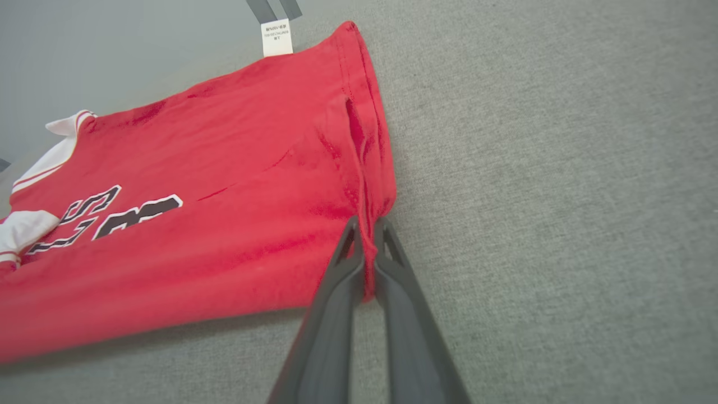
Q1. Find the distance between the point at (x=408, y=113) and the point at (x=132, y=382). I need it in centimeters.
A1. Just about 21.5 centimetres.

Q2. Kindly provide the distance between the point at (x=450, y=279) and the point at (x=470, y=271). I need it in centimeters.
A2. My estimate is 0.9 centimetres.

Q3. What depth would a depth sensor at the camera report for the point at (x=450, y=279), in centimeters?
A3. Around 11.6 centimetres.

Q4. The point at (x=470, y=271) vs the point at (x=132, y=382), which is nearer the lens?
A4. That would be the point at (x=470, y=271).

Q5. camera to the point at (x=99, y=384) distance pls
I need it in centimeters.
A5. It's roughly 14.7 centimetres from the lens.

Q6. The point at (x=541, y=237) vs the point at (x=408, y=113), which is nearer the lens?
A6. Pretty sure it's the point at (x=541, y=237).

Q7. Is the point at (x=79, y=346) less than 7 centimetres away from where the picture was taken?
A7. no

